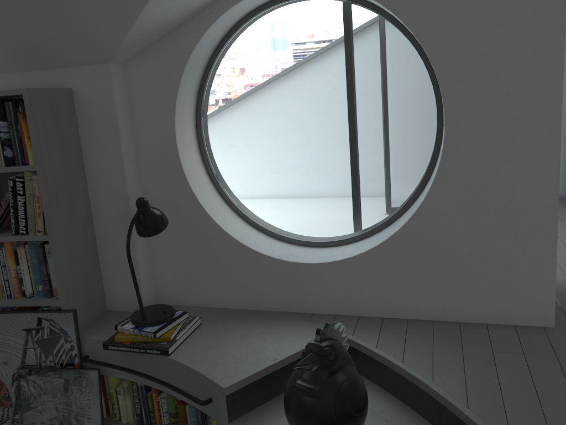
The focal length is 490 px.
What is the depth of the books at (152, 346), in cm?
266.0
